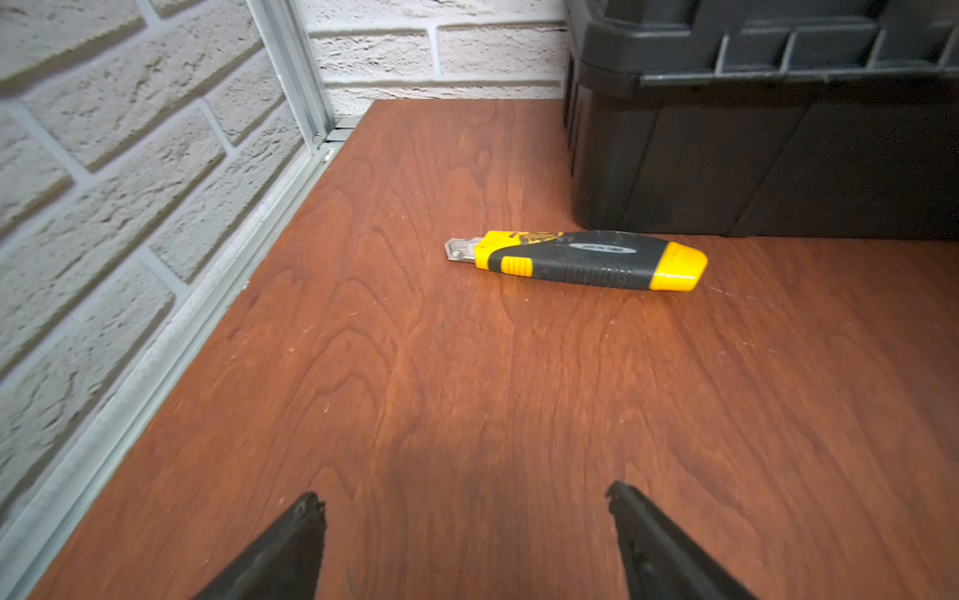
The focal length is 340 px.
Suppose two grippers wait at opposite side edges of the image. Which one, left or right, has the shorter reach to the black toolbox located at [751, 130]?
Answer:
Right.
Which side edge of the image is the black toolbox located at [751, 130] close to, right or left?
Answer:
Right.
